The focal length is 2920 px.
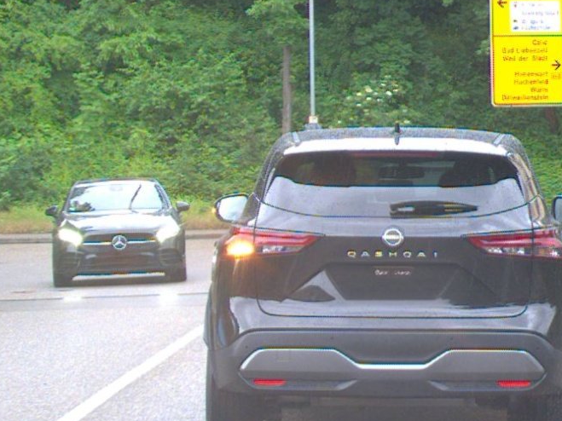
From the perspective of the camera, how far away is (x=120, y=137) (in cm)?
7815

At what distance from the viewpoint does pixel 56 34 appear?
79.7 meters

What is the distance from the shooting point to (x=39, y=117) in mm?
78387

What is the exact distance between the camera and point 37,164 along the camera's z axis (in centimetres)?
7627

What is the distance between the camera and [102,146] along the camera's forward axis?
7814cm

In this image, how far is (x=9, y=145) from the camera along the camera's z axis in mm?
77499

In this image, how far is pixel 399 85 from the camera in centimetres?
7870

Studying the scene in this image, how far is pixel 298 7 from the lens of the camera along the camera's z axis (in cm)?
7738

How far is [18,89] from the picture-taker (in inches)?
3085
